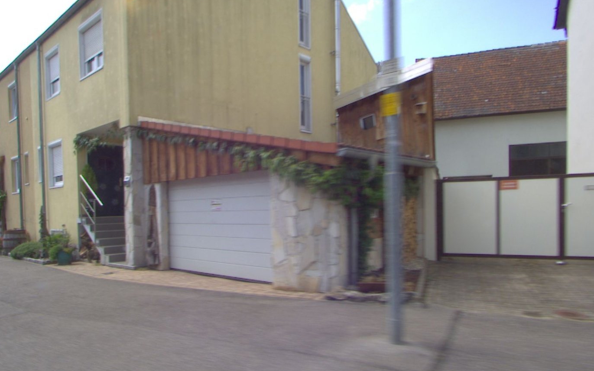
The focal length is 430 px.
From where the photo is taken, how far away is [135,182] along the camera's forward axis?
979 cm

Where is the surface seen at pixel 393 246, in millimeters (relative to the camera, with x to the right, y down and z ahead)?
(1867, 1163, 8470)

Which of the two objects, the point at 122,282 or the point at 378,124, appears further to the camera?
the point at 378,124

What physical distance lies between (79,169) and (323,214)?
327 inches

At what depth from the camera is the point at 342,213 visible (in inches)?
265

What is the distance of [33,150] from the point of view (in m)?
14.3

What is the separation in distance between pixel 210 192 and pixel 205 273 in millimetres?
1645

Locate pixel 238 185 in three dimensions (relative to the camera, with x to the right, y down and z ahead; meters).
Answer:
(-1.13, 0.01, 8.13)

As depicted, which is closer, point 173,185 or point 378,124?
point 173,185

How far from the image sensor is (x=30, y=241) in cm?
1455

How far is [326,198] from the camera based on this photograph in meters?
6.70

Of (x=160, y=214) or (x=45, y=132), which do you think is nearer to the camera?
(x=160, y=214)

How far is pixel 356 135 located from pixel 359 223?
6099mm

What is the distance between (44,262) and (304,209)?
27.0 ft

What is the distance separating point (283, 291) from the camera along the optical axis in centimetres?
682

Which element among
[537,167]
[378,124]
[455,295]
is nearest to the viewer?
[455,295]

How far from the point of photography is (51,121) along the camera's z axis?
13.1 metres

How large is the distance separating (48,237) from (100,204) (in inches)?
66.7

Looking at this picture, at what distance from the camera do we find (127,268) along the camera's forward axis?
380 inches

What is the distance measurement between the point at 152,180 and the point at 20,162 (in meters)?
10.2

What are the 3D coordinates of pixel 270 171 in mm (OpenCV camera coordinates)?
(-445, -218, 7094)

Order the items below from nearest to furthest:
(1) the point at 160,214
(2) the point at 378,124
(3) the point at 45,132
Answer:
(1) the point at 160,214
(2) the point at 378,124
(3) the point at 45,132

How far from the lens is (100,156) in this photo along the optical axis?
12.3 meters
